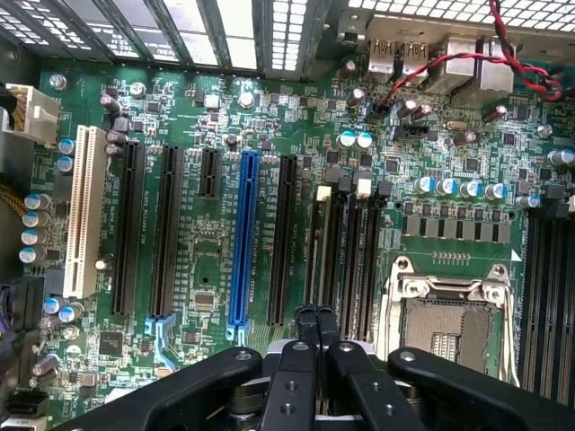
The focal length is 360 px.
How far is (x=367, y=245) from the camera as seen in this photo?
0.193m

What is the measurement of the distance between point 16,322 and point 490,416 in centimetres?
19.9

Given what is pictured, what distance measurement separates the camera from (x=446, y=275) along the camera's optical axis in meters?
0.199

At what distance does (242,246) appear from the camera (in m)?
0.186

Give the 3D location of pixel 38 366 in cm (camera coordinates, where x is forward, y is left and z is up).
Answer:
(17.6, 12.5, -7.4)

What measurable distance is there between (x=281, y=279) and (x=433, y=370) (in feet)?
0.339

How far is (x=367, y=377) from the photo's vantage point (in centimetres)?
9.0

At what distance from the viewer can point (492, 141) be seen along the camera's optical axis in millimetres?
201

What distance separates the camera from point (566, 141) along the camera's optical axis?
204 millimetres

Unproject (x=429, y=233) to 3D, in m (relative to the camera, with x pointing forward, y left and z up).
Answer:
(0.193, -0.078, -0.008)

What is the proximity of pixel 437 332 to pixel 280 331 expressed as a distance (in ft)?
0.289

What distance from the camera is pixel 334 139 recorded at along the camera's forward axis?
0.197 metres

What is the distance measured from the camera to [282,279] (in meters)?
0.189

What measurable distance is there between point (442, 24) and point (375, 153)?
0.223ft

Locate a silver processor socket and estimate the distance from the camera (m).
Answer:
[445, 314], 0.197 m

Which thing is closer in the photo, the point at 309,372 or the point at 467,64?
the point at 309,372

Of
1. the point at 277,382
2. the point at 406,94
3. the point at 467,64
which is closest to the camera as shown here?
the point at 277,382

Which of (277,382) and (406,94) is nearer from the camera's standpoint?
(277,382)
